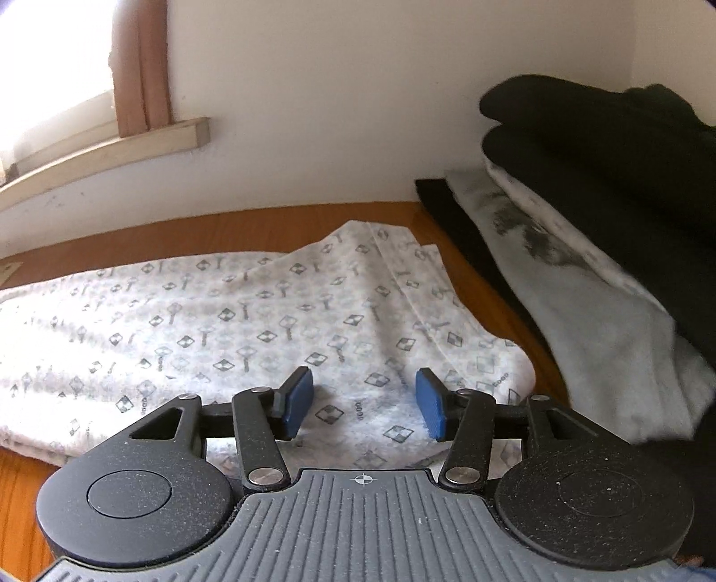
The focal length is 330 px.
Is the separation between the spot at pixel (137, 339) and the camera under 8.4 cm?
no

